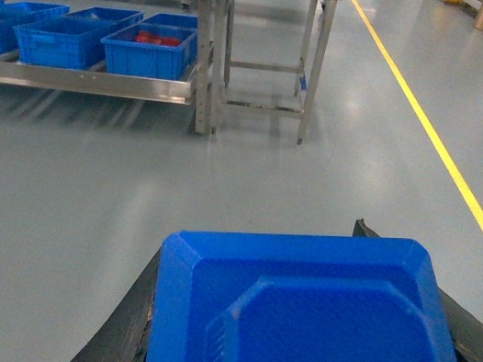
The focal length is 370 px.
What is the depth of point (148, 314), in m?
0.065
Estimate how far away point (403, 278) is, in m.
0.065
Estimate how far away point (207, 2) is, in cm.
154.3
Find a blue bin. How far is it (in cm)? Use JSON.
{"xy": [129, 57], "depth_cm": 163.4}
